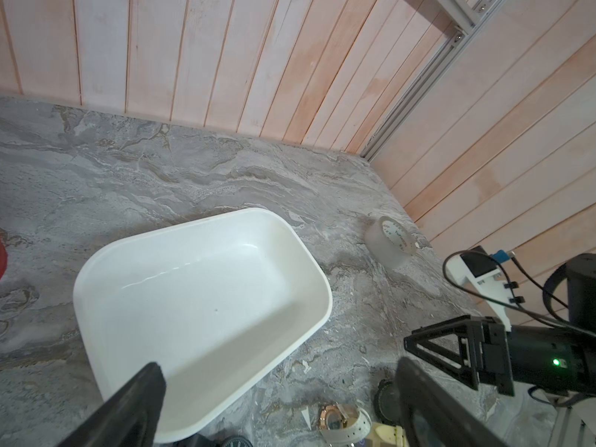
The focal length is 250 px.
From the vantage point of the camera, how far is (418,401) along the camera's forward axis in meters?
0.08

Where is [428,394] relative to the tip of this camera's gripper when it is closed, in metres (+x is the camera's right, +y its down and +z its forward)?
(0.046, -0.004, -0.017)

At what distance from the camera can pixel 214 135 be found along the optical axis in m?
0.49

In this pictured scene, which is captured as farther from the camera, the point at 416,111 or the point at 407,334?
the point at 416,111

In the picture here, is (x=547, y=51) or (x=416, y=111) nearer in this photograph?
(x=547, y=51)

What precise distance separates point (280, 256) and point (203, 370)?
0.15m

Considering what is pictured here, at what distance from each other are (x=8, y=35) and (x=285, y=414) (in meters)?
0.54

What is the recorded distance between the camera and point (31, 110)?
12.52 inches

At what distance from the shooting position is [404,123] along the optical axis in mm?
761

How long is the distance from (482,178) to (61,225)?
807 millimetres

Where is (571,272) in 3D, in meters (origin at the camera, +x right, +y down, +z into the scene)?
(0.262, 0.045, 0.262)

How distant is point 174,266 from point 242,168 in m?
0.24

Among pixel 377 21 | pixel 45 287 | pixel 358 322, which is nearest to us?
pixel 45 287

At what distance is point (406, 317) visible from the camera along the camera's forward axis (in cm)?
45.8

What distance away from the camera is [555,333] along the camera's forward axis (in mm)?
270

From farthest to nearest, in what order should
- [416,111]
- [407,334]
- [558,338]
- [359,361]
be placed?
[416,111]
[407,334]
[359,361]
[558,338]

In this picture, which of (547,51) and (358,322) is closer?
(358,322)

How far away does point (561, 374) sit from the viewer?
252mm

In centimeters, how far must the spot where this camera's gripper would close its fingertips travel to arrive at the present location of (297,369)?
23.4

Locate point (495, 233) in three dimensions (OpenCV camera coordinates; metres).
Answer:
(0.463, 0.023, 0.632)

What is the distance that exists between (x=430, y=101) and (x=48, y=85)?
32.02 inches

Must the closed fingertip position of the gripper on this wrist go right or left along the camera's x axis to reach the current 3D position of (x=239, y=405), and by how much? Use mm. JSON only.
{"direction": "left", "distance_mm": 53}

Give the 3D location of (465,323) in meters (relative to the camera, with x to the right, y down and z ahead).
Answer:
(0.183, 0.104, 0.290)

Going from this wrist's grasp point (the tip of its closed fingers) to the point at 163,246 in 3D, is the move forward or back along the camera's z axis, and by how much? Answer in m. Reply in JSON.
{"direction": "forward", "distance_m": 0.160}

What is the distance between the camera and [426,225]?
0.74m

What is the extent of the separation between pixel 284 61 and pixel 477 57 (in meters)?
0.47

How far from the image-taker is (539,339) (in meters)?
0.27
